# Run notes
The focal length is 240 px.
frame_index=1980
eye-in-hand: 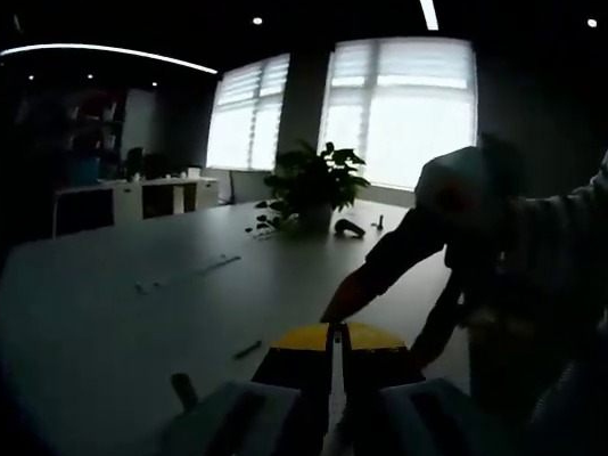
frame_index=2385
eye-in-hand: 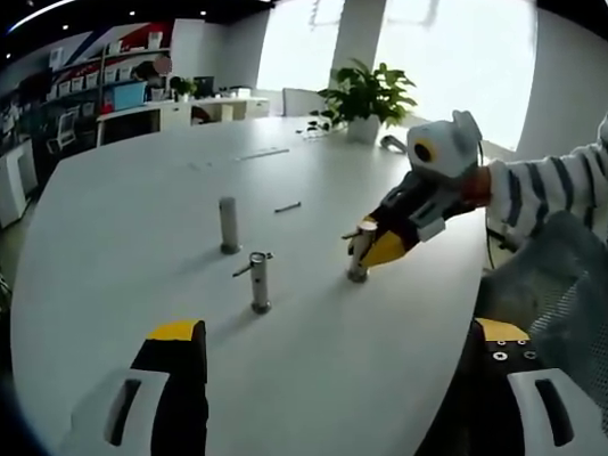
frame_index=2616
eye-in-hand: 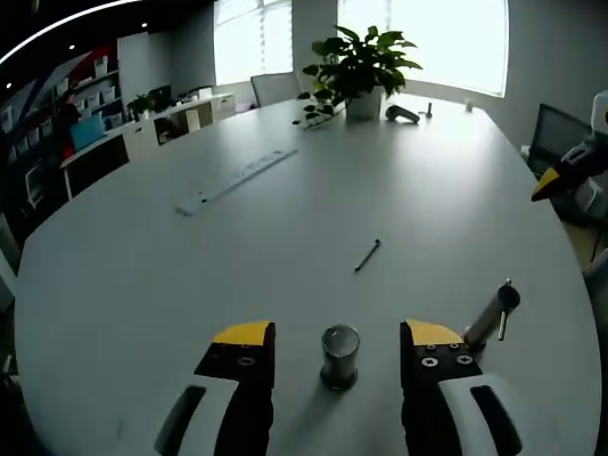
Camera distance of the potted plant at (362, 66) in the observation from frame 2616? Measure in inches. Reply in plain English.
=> The potted plant at (362, 66) in the observation from frame 2616 is at a depth of 25.7 inches.
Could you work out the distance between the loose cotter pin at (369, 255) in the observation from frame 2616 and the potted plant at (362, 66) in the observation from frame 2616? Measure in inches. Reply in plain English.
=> In the real scene, the loose cotter pin at (369, 255) in the observation from frame 2616 and the potted plant at (362, 66) in the observation from frame 2616 are separated by 27.7 inches, point to point.
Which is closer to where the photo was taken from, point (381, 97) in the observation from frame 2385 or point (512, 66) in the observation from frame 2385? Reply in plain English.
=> Depth-wise, of point (381, 97) in the observation from frame 2385 and point (512, 66) in the observation from frame 2385, the nearer is point (381, 97) in the observation from frame 2385.
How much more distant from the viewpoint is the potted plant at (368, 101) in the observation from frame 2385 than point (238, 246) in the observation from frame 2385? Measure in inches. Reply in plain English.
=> Compared with point (238, 246) in the observation from frame 2385, the potted plant at (368, 101) in the observation from frame 2385 is farther from the lens by 21.5 inches.
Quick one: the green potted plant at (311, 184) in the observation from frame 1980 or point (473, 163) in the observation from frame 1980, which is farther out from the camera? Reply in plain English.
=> Between point (473, 163) in the observation from frame 1980 and the green potted plant at (311, 184) in the observation from frame 1980, the one lying at greater depth is the green potted plant at (311, 184) in the observation from frame 1980.
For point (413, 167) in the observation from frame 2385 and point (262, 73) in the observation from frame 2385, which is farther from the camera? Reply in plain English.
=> Measured from the camera, the farther of point (413, 167) in the observation from frame 2385 and point (262, 73) in the observation from frame 2385 is point (262, 73) in the observation from frame 2385.
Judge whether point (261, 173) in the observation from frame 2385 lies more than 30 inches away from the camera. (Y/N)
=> N
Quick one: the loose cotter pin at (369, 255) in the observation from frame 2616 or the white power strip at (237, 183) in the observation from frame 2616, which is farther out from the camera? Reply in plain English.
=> Between the loose cotter pin at (369, 255) in the observation from frame 2616 and the white power strip at (237, 183) in the observation from frame 2616, the one that lies farther from the camera is the white power strip.
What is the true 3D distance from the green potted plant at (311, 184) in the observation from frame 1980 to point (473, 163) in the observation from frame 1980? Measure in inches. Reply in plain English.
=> The distance separating the green potted plant at (311, 184) in the observation from frame 1980 and point (473, 163) in the observation from frame 1980 is roughly 31.3 inches.
